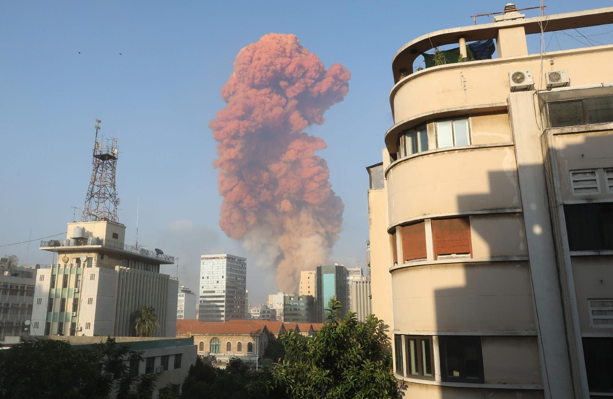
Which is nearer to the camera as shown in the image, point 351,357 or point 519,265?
point 519,265

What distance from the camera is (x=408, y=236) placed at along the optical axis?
51.8 ft

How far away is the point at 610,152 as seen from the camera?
13711mm

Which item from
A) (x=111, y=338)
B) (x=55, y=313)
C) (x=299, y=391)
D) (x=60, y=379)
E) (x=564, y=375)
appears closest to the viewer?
(x=564, y=375)

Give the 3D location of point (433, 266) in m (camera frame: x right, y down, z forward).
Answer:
(3.98, 2.09, 14.73)

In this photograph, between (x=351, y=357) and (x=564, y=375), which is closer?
(x=564, y=375)

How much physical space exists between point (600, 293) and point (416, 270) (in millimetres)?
5075

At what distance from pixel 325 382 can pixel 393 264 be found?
474 centimetres

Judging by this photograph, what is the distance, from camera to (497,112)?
50.6 ft

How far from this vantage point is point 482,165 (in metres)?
14.9

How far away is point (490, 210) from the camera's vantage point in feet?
47.4

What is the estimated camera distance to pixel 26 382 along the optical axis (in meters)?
20.2

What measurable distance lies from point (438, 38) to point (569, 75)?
15.1 ft

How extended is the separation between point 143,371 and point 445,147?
120ft

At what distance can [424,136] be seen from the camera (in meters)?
16.2

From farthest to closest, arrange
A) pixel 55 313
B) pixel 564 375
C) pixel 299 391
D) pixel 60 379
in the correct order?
1. pixel 55 313
2. pixel 60 379
3. pixel 299 391
4. pixel 564 375

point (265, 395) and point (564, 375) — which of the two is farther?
point (265, 395)

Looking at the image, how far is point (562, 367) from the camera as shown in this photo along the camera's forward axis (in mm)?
12820

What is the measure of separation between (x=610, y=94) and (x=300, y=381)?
1367 centimetres

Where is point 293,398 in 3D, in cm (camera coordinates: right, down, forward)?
(-44, 691, 1631)

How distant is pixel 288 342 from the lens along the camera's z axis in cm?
1798

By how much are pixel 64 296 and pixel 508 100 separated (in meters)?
78.2

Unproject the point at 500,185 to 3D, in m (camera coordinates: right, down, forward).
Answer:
(6.05, -0.42, 14.63)
